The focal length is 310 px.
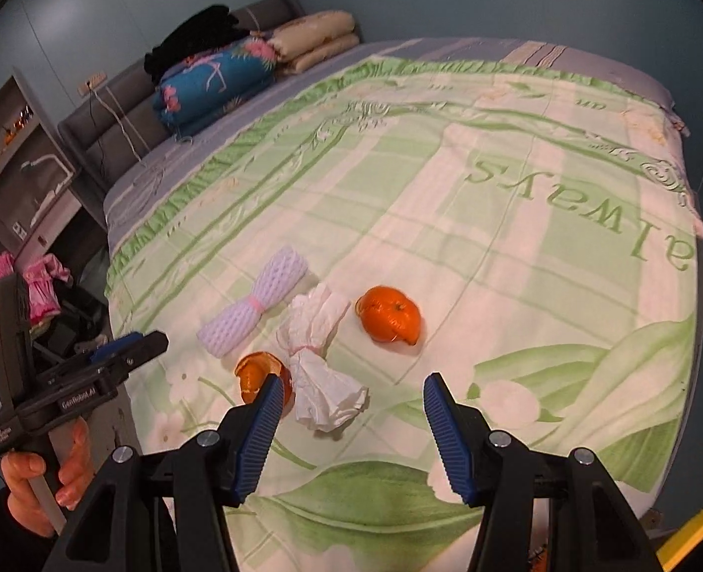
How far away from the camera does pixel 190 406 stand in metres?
0.293

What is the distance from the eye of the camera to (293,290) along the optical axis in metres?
0.354

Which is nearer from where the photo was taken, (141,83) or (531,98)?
(531,98)

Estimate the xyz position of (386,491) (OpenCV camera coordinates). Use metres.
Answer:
(0.026, 0.153, 0.191)

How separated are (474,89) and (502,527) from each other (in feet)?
2.436

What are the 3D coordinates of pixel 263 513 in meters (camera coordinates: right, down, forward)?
(-0.077, 0.193, 0.200)

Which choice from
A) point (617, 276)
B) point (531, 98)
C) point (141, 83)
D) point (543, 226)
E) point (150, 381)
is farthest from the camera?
point (141, 83)

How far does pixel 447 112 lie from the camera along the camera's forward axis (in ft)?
1.648

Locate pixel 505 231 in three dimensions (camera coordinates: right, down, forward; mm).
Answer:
(170, -62, 305)

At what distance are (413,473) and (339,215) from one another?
0.333 m

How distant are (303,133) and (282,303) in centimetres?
50.2

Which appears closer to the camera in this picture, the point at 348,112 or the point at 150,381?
the point at 150,381

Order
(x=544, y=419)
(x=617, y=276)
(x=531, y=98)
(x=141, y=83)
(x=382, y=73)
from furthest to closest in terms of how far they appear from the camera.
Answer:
(x=141, y=83) > (x=382, y=73) > (x=531, y=98) > (x=617, y=276) > (x=544, y=419)

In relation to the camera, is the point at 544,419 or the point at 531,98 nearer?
the point at 544,419

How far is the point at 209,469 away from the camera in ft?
0.200

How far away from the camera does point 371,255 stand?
351 millimetres

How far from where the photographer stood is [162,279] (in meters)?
0.481

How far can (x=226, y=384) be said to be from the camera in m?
0.299

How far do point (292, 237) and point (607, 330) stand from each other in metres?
0.399

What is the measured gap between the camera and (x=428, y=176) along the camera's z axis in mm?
405

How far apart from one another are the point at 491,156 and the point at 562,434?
0.367 meters

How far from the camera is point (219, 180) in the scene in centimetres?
68.0

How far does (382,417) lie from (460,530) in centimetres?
11.5
